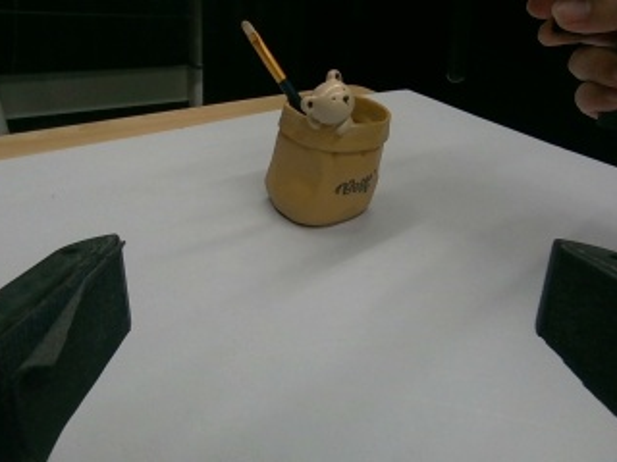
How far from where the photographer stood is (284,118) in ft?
0.930

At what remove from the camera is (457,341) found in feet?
0.776

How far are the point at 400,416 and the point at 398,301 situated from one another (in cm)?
7.8

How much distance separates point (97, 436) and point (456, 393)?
0.163 m

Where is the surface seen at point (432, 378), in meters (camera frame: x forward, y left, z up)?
(0.213, -0.062, -0.074)

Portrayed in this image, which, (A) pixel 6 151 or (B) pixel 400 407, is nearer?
(B) pixel 400 407

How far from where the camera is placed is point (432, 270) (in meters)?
0.288

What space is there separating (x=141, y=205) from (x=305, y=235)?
123 millimetres

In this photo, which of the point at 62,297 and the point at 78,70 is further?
the point at 78,70

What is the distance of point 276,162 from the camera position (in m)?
0.302

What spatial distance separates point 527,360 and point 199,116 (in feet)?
1.410

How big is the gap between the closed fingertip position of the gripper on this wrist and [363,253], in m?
0.182

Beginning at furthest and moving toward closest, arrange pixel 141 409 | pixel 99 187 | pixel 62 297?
pixel 99 187
pixel 141 409
pixel 62 297

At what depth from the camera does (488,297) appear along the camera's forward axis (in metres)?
0.273

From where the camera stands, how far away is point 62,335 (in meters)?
0.063

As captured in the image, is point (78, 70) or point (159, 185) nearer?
point (159, 185)

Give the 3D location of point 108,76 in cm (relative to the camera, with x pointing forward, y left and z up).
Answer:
(154.3, 75.5, 58.7)

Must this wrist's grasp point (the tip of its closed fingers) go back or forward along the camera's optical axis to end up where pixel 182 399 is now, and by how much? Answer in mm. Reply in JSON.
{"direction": "forward", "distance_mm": 69}

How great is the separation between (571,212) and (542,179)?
0.203 feet

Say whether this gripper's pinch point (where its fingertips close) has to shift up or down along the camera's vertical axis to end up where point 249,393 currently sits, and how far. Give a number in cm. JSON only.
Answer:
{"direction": "down", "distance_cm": 6.7}

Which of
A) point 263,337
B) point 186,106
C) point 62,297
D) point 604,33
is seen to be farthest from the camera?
point 186,106

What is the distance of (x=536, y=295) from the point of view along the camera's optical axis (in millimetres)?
282

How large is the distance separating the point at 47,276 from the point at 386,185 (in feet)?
1.110

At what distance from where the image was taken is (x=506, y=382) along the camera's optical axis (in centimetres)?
21.8

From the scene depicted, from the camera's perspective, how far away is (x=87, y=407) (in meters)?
0.172

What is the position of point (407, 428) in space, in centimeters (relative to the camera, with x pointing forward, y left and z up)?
(18.8, -4.4, -8.8)

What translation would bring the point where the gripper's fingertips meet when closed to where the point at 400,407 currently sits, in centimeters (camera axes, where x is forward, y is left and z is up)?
(8.2, -3.8, -7.5)
